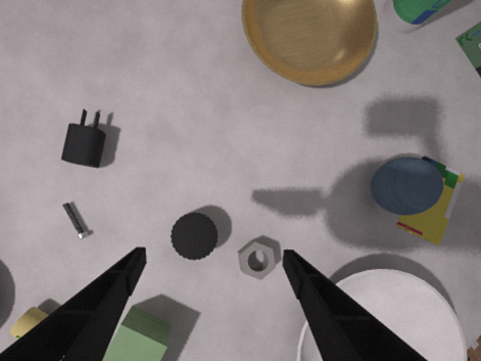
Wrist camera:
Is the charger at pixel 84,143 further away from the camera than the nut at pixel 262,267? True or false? false
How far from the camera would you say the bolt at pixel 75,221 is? 22.9 cm
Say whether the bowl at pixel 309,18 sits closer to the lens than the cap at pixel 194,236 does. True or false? false
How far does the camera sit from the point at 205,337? 24.7 cm
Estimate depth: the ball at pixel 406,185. 25.1 cm
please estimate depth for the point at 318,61 30.2 cm
